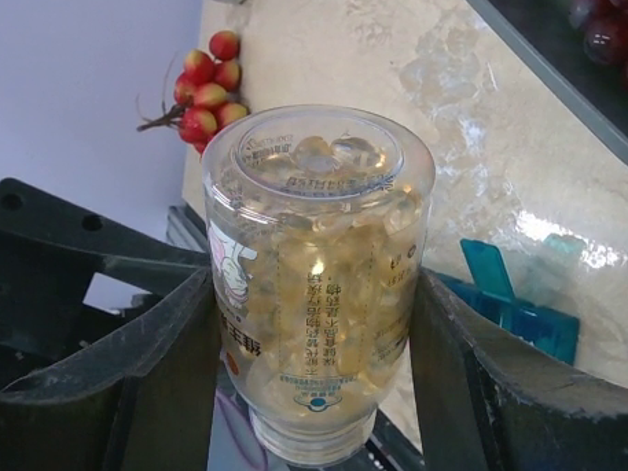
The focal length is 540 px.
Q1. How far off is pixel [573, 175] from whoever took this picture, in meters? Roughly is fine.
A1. 0.30 meters

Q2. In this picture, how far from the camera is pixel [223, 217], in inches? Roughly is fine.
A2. 4 inches

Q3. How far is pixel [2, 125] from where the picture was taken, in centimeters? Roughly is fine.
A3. 75 centimeters

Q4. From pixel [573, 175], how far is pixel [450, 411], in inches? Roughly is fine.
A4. 9 inches

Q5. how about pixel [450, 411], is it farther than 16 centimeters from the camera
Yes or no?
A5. no

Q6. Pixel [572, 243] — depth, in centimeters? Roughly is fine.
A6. 30 centimeters

